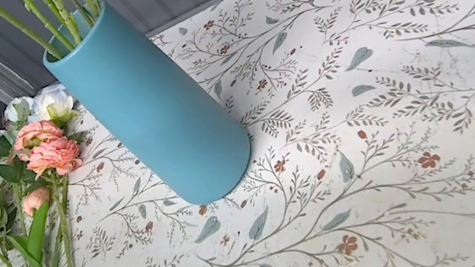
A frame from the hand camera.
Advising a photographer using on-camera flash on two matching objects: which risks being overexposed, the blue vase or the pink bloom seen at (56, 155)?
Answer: The blue vase
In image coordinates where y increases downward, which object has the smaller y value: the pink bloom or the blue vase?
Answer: The blue vase
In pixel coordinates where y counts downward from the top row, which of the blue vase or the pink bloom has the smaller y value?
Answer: The blue vase
